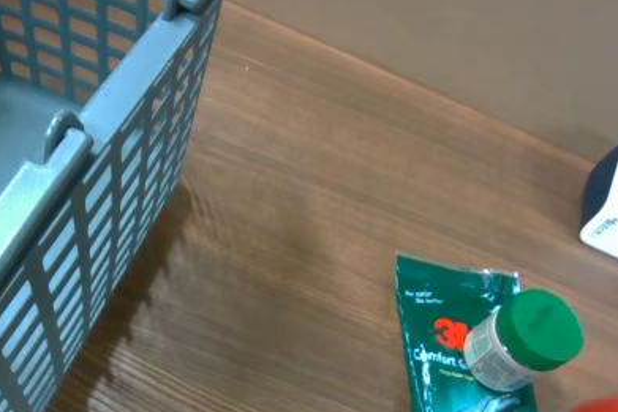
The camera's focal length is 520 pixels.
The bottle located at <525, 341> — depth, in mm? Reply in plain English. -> Looking through the camera, the bottle located at <525, 341> is about 409 mm away.
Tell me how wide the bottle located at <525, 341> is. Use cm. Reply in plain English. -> Measured across, the bottle located at <525, 341> comes to 6.3 cm.
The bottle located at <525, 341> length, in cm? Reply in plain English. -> Lengthwise, the bottle located at <525, 341> comes in at around 9.8 cm.
